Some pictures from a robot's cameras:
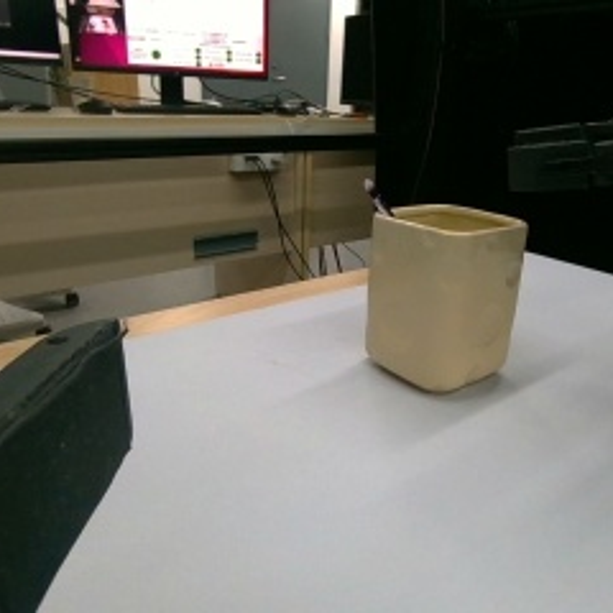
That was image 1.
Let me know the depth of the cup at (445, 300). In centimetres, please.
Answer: ~33.5 centimetres
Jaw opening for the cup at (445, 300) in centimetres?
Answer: ~9.8 centimetres
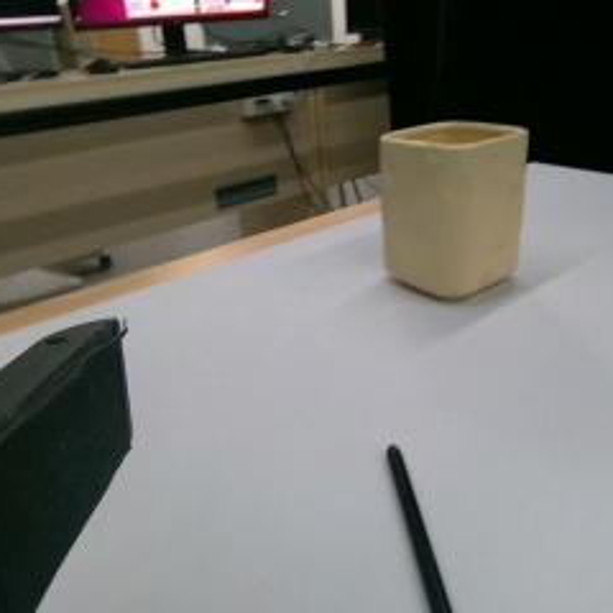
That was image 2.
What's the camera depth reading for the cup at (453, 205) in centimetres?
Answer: ~35.7 centimetres
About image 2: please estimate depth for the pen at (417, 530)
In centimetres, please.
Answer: ~21.7 centimetres
